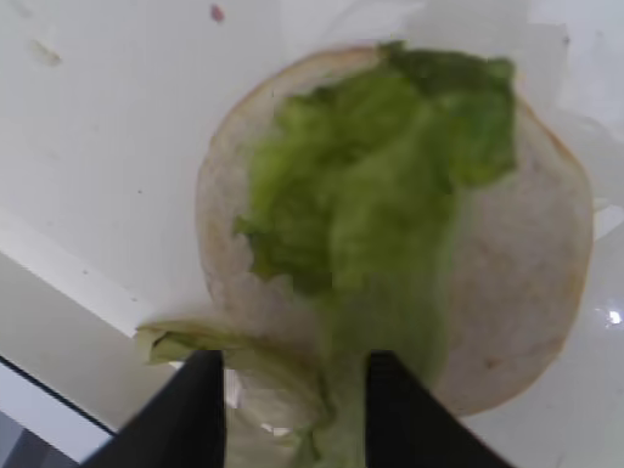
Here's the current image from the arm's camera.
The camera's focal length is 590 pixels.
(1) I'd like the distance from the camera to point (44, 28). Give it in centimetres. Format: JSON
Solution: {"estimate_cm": 14.4}
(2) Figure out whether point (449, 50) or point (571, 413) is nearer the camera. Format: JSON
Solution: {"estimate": "point (449, 50)"}
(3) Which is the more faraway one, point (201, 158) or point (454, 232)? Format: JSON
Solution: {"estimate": "point (201, 158)"}
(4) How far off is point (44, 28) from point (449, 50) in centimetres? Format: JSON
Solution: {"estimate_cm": 9.6}
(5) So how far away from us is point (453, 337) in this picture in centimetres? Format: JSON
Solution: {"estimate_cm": 14.0}
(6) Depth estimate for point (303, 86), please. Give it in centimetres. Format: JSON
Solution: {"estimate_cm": 12.8}
